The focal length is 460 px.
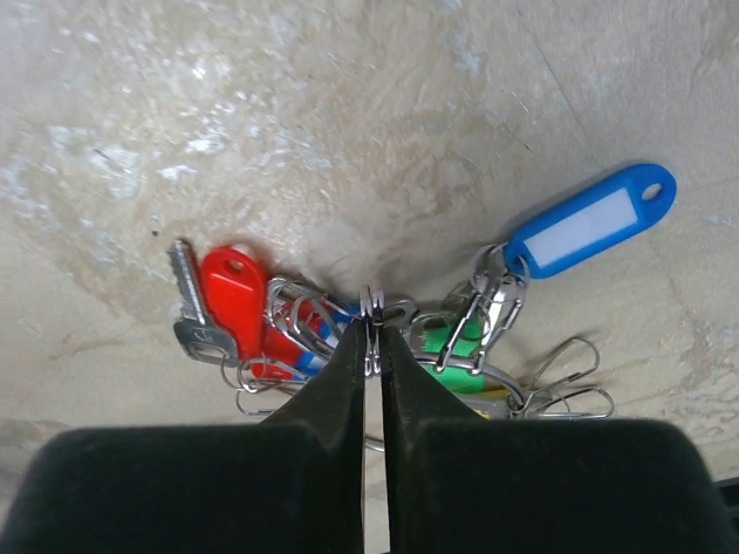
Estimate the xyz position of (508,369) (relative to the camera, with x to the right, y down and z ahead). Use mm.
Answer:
(54, 36, 176)

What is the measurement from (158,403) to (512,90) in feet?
0.598

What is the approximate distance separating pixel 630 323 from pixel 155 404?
19.2 cm

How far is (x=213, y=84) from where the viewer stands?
0.111m

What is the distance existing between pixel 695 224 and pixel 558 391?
0.275 feet

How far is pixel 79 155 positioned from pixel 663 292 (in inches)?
7.10

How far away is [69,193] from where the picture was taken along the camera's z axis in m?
0.132

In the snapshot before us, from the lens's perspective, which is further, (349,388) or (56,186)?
(56,186)

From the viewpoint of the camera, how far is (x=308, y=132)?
0.118 metres

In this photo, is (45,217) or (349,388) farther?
(45,217)

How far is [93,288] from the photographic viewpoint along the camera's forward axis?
6.10 inches

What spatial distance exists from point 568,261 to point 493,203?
0.099ft

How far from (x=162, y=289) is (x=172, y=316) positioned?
13mm

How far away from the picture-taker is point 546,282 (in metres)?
0.147

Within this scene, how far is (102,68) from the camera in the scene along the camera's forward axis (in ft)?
0.358

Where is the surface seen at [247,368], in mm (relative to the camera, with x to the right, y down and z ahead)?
(-47, 35, 177)

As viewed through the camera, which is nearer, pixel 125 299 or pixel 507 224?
pixel 507 224

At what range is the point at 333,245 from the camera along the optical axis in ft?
0.461

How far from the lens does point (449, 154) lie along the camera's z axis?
0.120 metres

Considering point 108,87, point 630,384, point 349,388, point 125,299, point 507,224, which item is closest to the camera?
point 349,388

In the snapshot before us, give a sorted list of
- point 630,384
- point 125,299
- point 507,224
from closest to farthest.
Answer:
point 507,224 < point 125,299 < point 630,384

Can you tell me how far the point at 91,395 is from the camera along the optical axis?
0.640 feet

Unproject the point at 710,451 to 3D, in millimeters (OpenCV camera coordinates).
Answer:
(161, 82, 211)
